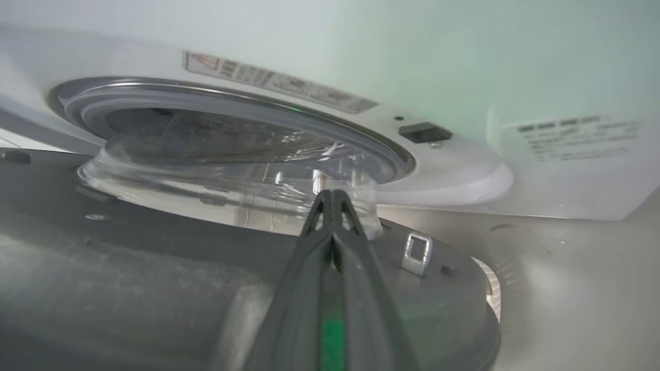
What's the distance to the spot at column 575, row 286 from the camera position? I need it in cm. A rough figure will do. Digits only.
Answer:
42
Please report the distance between the lens and the spot at column 500, row 269. I need it in cm. A rough figure will do. Digits only.
Answer:
50
Let me know the depth of the spot at column 596, row 273. I need it in cm. A rough figure will do. Digits only.
Answer:
40
